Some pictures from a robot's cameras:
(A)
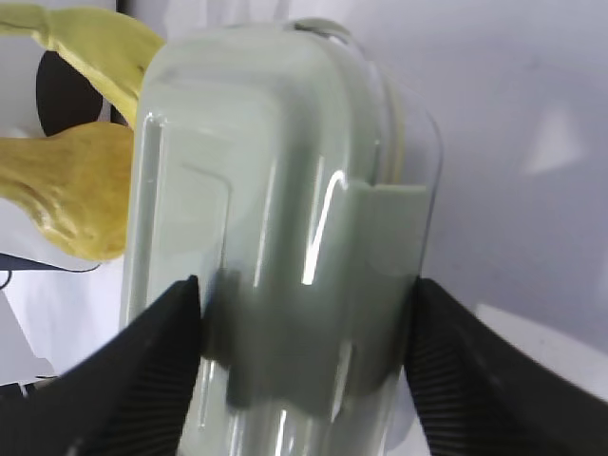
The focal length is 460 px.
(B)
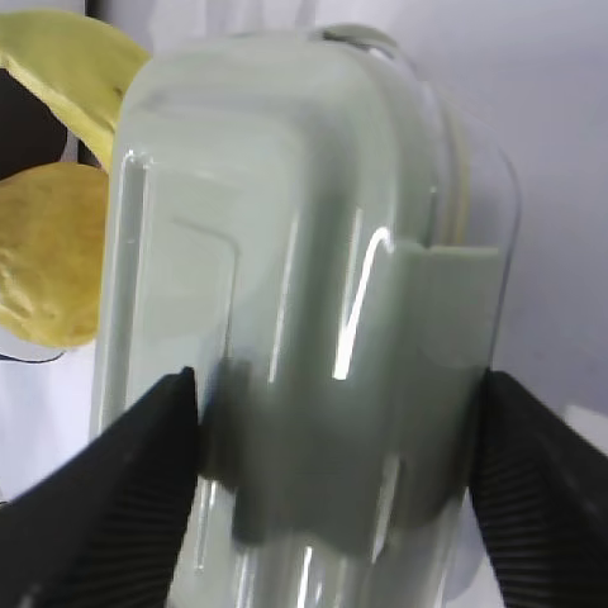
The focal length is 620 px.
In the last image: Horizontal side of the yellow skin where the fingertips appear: right
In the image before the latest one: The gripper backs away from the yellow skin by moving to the right.
